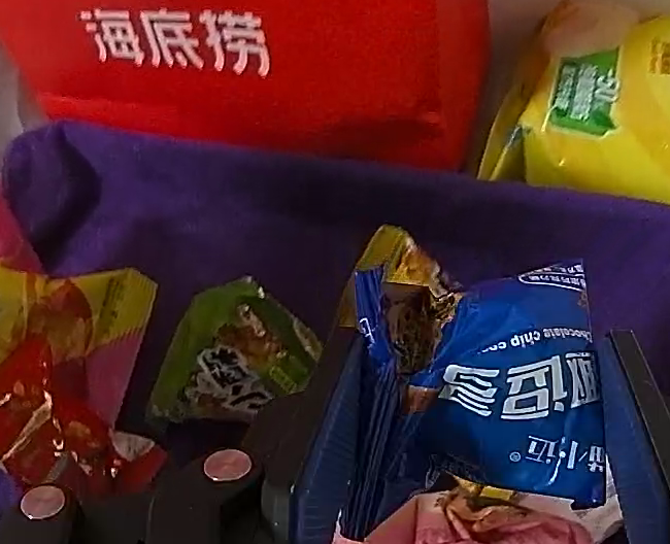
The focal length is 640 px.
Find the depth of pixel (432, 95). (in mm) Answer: 214 millimetres.
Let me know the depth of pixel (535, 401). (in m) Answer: 0.104 metres.
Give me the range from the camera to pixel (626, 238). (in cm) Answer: 21.6 centimetres.
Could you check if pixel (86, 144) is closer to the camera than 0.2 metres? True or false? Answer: False.
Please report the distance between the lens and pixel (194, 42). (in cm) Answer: 23.3 centimetres.
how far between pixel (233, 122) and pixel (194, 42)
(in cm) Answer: 4.0 centimetres.
